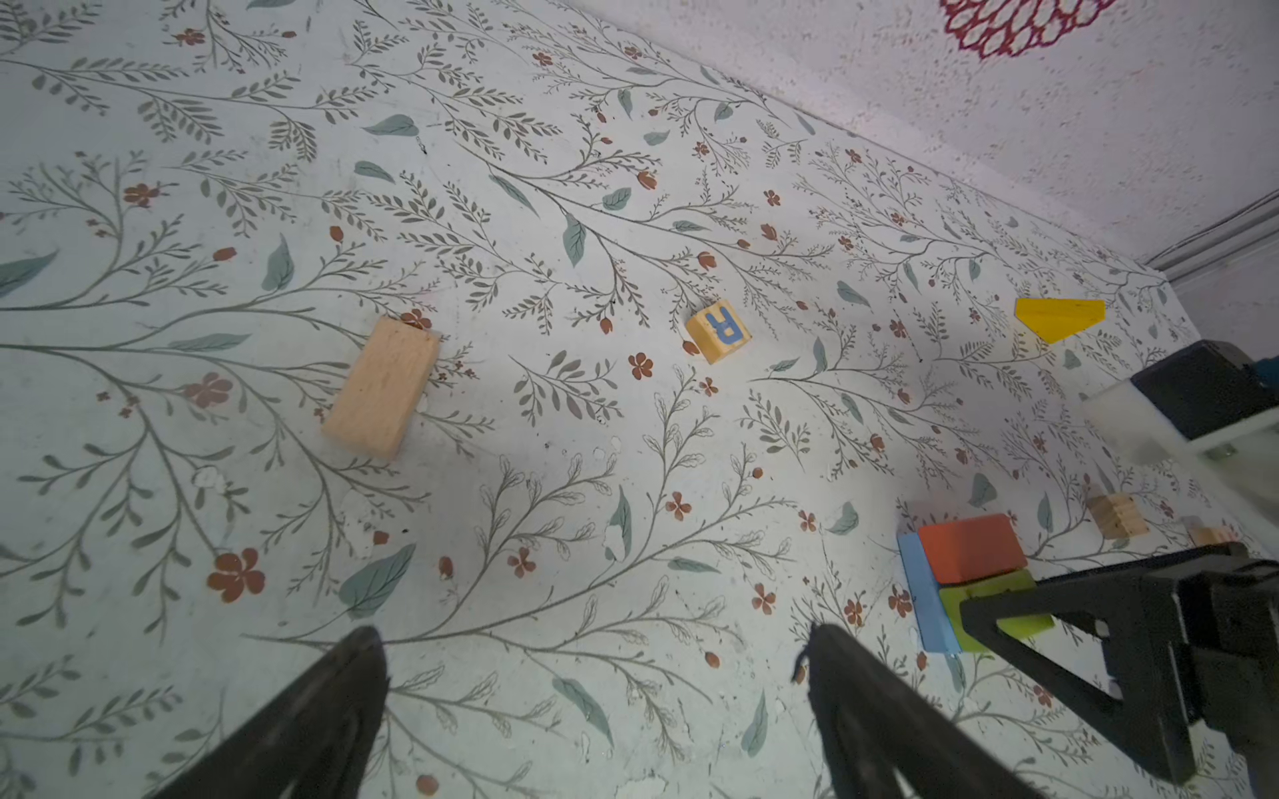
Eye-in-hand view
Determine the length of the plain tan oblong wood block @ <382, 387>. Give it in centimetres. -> Best guess, 6.2 cm.
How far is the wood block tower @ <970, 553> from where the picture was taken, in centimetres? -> Its depth is about 25.3 cm.
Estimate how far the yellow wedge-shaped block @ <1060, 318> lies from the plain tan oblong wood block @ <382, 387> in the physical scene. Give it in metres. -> ~0.561 m
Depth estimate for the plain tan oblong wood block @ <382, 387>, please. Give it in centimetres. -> About 20.4 cm.
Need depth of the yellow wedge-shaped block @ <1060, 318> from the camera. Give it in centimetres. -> Looks like 40.9 cm.
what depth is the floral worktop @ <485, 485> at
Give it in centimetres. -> Its depth is about 21.6 cm.
